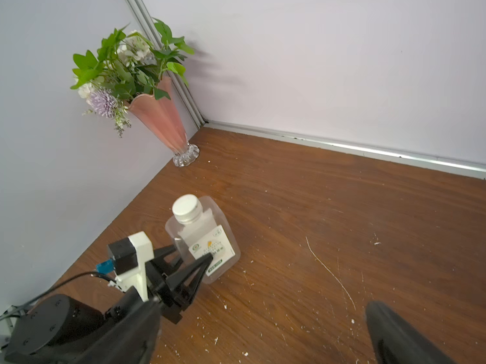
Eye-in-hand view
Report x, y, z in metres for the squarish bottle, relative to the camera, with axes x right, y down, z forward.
(-0.089, 0.063, 0.355)
